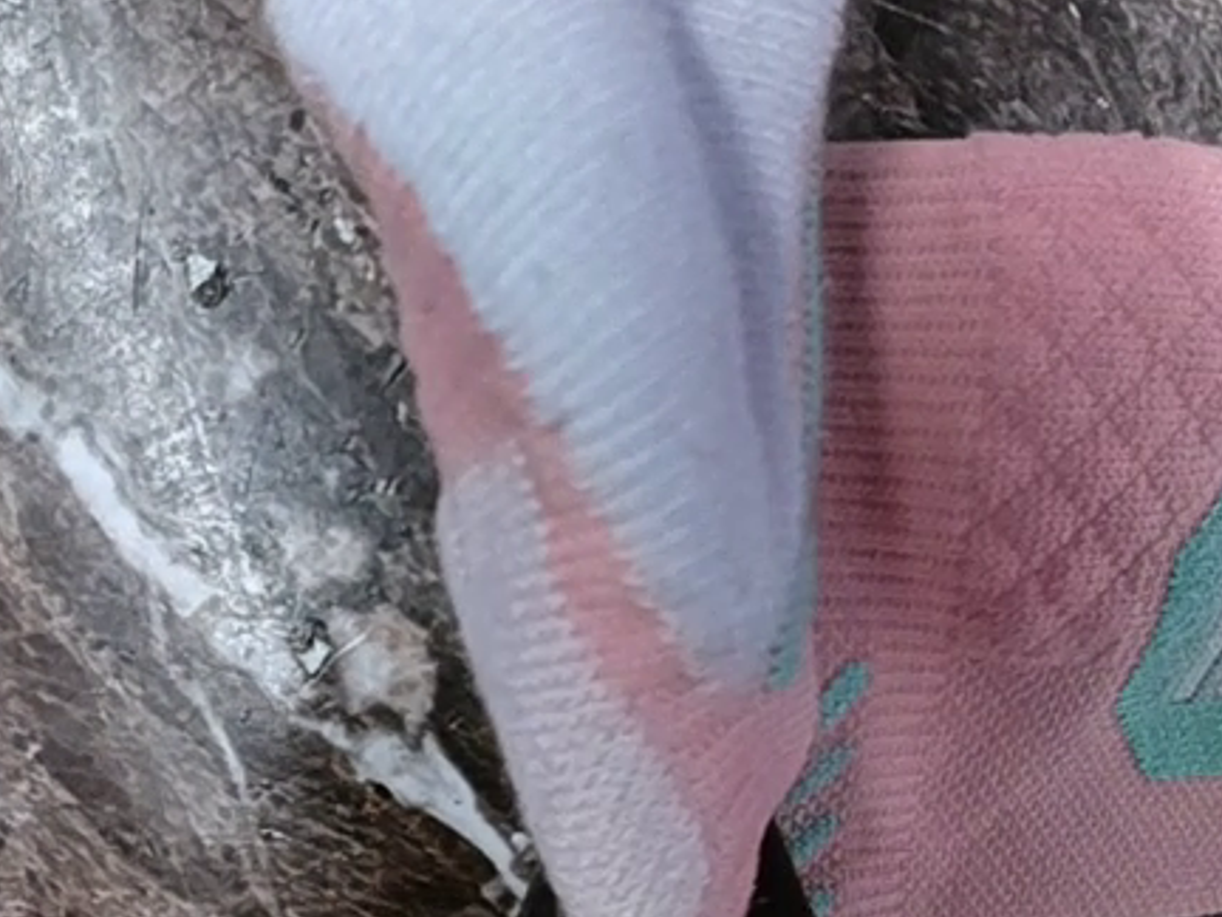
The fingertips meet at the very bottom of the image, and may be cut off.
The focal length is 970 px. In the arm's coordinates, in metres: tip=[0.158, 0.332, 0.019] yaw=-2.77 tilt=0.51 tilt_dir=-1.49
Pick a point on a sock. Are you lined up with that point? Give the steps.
Sock: pixel (1195, 496)
Going straight down, the gripper lands at: (646, 856)
Error right in the picture ~ 0.053 m
Error up in the picture ~ 0.042 m
Picture right, in the arm's axes = (cos(yaw), sin(yaw)) = (cos(-2.77), sin(-2.77)) = (-0.932, -0.363)
Picture up, in the arm's axes = (-sin(yaw), cos(yaw)) = (0.363, -0.932)
Move = error right * picture right + error up * picture up = 0.053 * (-0.932, -0.363) + 0.042 * (0.363, -0.932) = (-0.034, -0.058) m
Goal = tip + move = (0.158, 0.332) + (-0.034, -0.058) = (0.124, 0.274) m
Length of the move = sqrt((-0.034)**2 + (-0.058)**2) = 0.067 m
Lined up (within 0.02 m)? 0.067 >= 0.02, so no
